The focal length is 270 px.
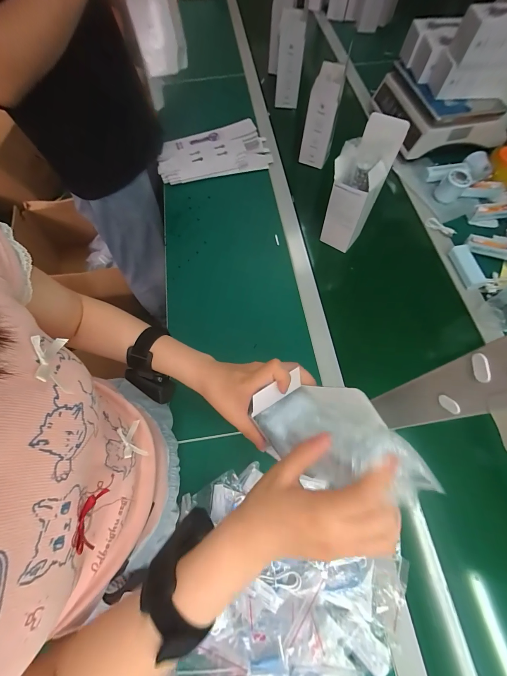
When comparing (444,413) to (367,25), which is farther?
(367,25)

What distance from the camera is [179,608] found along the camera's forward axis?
0.675 ft

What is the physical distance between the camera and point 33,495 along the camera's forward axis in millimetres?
159

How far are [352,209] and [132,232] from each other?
1.983 ft

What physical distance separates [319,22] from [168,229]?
1164 millimetres

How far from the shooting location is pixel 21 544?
14.8 cm

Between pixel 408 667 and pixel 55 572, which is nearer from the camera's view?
pixel 55 572

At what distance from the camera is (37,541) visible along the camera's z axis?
157 mm

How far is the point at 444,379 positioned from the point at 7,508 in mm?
288

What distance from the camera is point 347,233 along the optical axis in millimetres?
608

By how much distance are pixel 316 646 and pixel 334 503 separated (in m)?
0.32

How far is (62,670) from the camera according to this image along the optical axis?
0.21 meters

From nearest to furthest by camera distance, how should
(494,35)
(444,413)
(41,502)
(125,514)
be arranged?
(41,502), (444,413), (125,514), (494,35)

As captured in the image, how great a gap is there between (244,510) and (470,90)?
109.6cm

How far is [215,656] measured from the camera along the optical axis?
340mm

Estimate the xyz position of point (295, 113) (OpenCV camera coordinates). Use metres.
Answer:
(0.136, -0.728, 0.874)

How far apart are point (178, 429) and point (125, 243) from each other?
0.61 m

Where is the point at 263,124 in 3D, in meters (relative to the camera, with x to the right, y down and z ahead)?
(0.033, -0.721, 0.912)

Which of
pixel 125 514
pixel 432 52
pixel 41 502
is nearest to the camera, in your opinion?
pixel 41 502

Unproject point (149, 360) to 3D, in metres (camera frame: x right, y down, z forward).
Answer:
(-0.129, 0.028, 0.334)

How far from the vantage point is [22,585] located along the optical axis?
14.6 cm

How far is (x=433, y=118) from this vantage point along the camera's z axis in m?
0.68

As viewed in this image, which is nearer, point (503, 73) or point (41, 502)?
point (41, 502)
